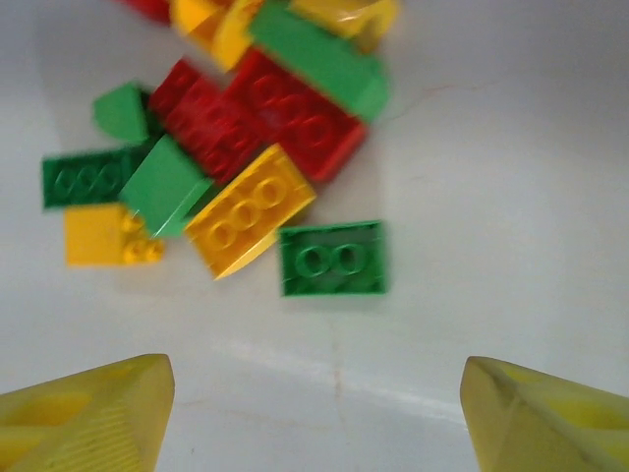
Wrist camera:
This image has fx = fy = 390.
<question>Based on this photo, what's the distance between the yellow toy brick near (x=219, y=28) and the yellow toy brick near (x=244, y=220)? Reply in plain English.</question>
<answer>The straight-line distance between the yellow toy brick near (x=219, y=28) and the yellow toy brick near (x=244, y=220) is 8.7 cm.</answer>
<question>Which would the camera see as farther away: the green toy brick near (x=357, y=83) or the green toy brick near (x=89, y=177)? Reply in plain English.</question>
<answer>Of the green toy brick near (x=357, y=83) and the green toy brick near (x=89, y=177), the camera is farther from the green toy brick near (x=89, y=177).</answer>
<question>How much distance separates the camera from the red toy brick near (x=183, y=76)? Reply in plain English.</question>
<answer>The distance from the camera to the red toy brick near (x=183, y=76) is 19.4 cm.</answer>
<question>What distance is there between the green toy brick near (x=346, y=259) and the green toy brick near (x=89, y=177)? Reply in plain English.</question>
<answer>Measured point to point, the green toy brick near (x=346, y=259) and the green toy brick near (x=89, y=177) are 15.4 cm apart.</answer>
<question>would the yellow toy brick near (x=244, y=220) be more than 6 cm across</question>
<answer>No.</answer>
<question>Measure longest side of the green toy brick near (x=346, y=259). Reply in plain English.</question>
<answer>Taking its longest dimension, the green toy brick near (x=346, y=259) measures about 4.6 cm.</answer>
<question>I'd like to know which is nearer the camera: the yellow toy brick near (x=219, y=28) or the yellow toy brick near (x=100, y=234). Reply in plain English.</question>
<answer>Of the two, the yellow toy brick near (x=219, y=28) and the yellow toy brick near (x=100, y=234), the one nearest the camera is the yellow toy brick near (x=219, y=28).</answer>
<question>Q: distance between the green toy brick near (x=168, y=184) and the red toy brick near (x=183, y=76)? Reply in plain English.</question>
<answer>The red toy brick near (x=183, y=76) lies at a distance from the green toy brick near (x=168, y=184) of about 5.7 cm.</answer>
